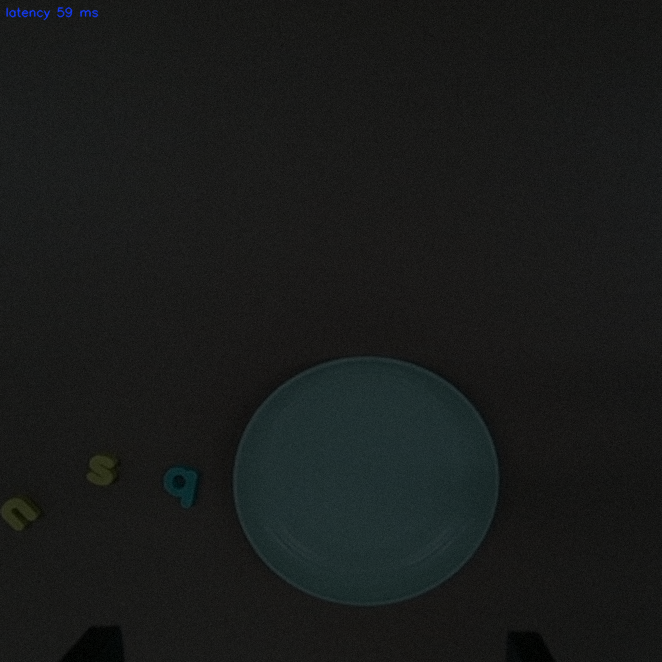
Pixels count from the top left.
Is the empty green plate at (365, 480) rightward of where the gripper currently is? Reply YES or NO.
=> YES
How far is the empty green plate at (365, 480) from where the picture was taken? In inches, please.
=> 20.1 in
